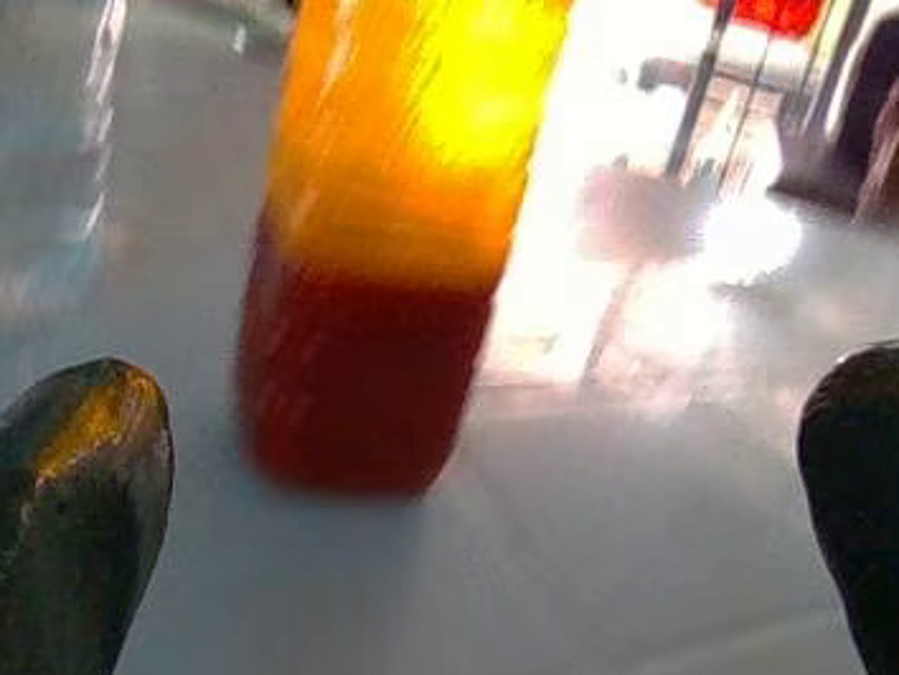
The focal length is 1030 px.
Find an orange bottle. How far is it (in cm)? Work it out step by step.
Location: (417, 110)
Edge pixels: (279, 104), (534, 148)
Size in pixels = sqrt((534 - 279)^2 + (148 - 104)^2) = 259 px
Real size ≈ 5.6 cm
Distance = focal length * real size / size in pixels = 1030 * 5.6 / 259 = 22.3 cm
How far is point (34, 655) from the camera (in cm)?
7.1
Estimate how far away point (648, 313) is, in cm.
43.4
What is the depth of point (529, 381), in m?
0.34
